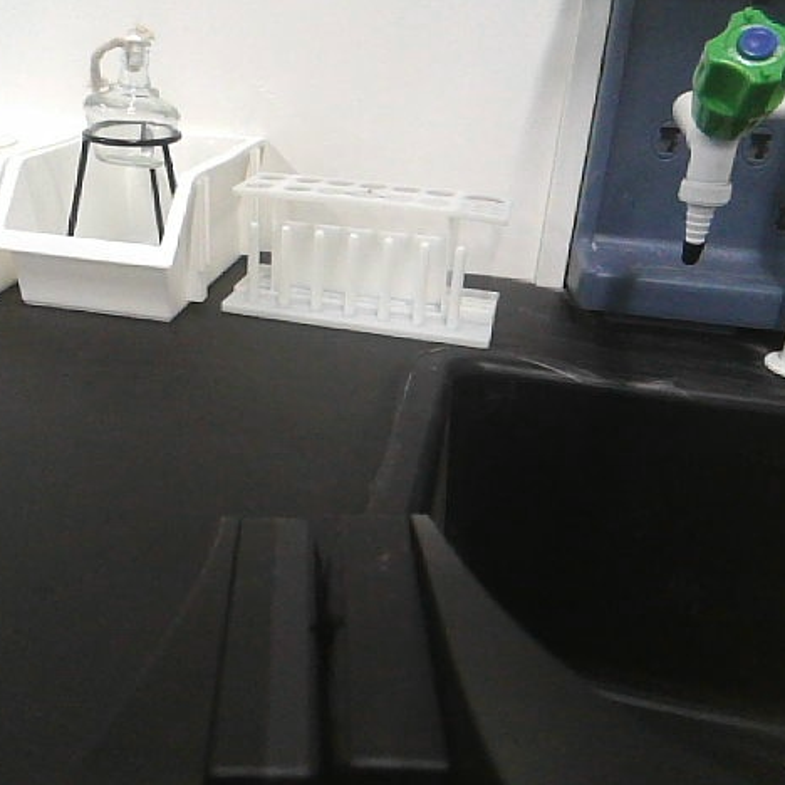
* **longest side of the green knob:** 3 inches
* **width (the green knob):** 2 inches
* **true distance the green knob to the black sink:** 14 inches
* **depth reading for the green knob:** 17 inches
